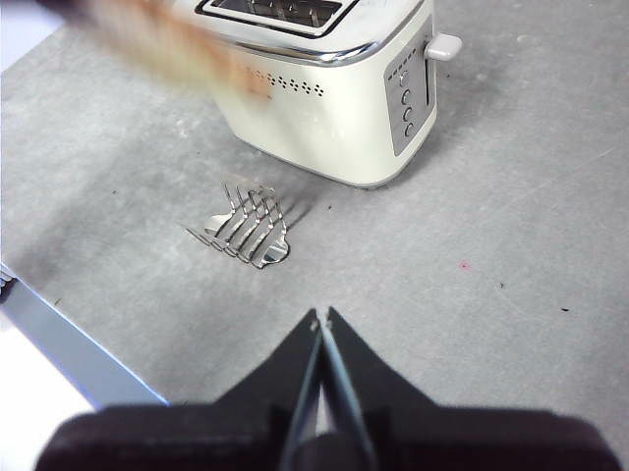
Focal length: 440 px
What's the straight-line gap from fingertip to the toaster? A rough figure will do. Say it as you would aloud. twenty-nine centimetres
Compute the distance from the fingertips to the rack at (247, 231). A rough figure will do. Say it as you would aloud. thirty-nine centimetres
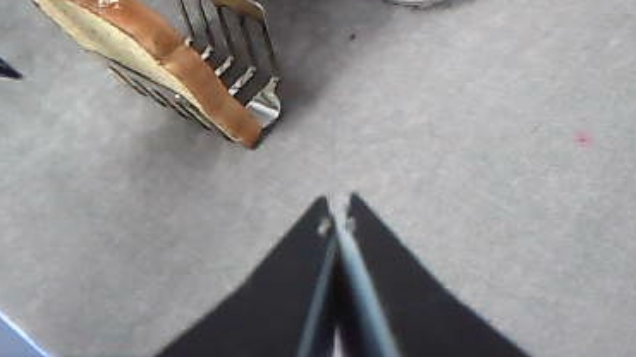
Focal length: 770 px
What's the straight-line gap from fingertip to the rack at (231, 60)? A rough figure will do. Say it as you would aloud. thirty-nine centimetres
Compute the distance from the fingertips to the bread. A rough figure will do. Say it as you would aloud. twenty-five centimetres
